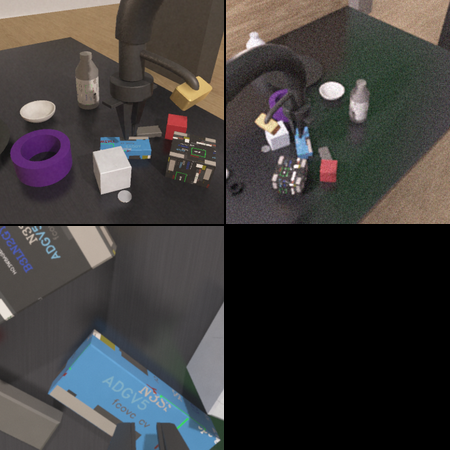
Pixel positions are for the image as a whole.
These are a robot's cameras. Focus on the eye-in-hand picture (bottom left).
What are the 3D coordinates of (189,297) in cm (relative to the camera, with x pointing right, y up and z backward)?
(4.8, 2.5, -18.5)

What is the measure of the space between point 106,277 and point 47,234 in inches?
2.65

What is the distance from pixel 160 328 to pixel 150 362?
25 millimetres

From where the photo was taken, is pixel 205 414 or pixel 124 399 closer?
pixel 124 399

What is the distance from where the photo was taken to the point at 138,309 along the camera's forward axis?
0.189 metres

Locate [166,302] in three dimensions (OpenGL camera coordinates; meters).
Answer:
(0.034, 0.022, -0.187)

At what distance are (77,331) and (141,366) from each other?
48 mm

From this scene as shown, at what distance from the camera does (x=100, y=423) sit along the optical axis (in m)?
0.189

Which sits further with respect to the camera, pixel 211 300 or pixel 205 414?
pixel 205 414

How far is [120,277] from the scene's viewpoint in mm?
182

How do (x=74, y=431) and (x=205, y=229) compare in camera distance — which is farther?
(x=74, y=431)

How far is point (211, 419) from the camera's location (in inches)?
8.53

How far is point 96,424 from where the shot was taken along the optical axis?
0.621ft

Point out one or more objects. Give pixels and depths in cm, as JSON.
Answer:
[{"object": "box", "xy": [127, 396], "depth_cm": 18.1}]

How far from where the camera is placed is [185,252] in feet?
0.577

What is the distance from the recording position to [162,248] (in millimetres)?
175

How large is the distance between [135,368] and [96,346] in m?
0.031

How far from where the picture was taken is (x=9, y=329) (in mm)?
196
